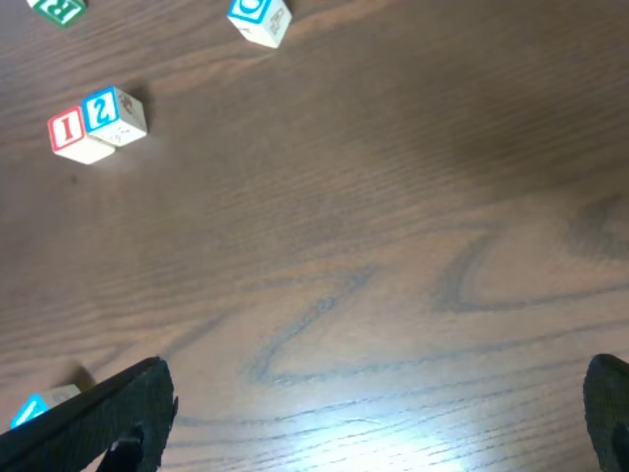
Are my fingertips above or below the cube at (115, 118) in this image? In the image, the fingertips are below the cube at (115, 118).
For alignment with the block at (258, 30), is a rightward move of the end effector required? no
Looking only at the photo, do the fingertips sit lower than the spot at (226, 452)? No.
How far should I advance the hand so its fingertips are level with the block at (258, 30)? Still 26.7 centimeters.
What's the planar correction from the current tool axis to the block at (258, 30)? Move 8.4 centimeters left and 7.8 centimeters up.
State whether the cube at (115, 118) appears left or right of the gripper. From what I can see, left.
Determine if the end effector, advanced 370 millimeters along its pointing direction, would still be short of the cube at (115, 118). no
